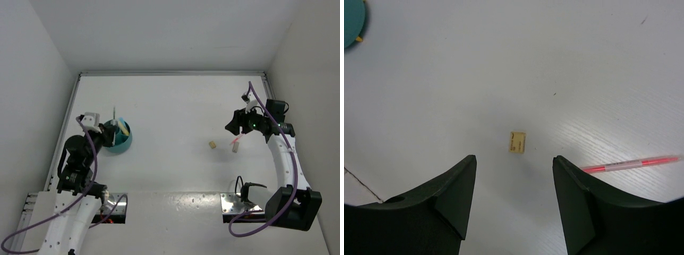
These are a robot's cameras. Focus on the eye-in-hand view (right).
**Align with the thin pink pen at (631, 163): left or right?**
Right, judging by the image.

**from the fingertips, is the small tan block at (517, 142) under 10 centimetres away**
no

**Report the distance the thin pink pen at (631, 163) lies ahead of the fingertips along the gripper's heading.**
Roughly 7.0 centimetres.

